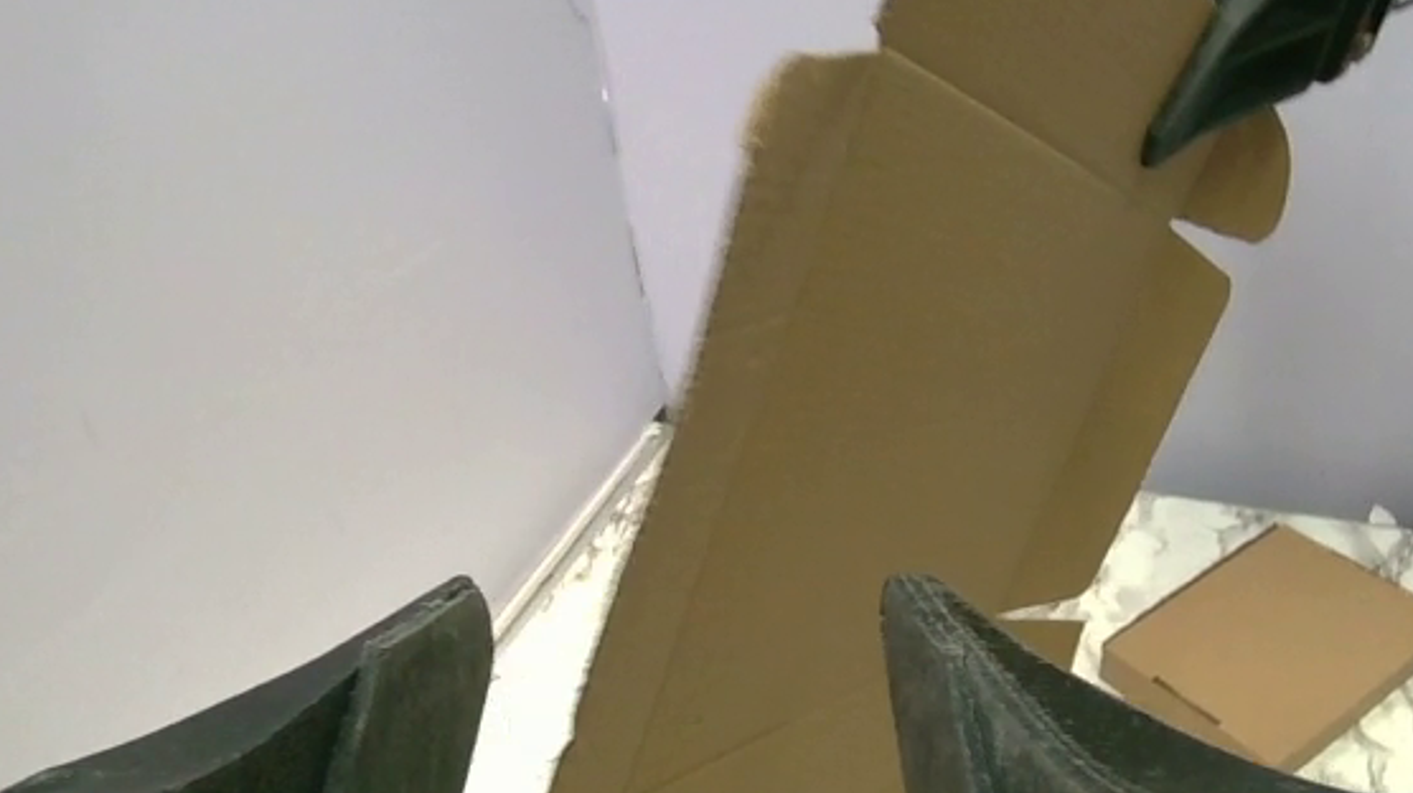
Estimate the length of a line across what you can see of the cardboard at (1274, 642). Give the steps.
Actual size ≈ 14.3 cm
Edge pixels: (1212, 567), (1346, 729)
Size in the image = √((1346 − 1212)² + (729 − 567)²) = 210 px
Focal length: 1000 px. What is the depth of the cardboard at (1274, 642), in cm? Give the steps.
Distance from the camera = focal length × actual size / size in the image = 1000 × 14.3 / 210 = 68.1 cm
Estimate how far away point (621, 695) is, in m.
0.200
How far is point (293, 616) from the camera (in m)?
0.640
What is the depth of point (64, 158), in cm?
46.9
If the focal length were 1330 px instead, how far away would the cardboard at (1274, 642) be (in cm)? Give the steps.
Distance from the camera = focal length × actual size / size in the image = 1330 × 14.3 / 210 = 90.6 cm
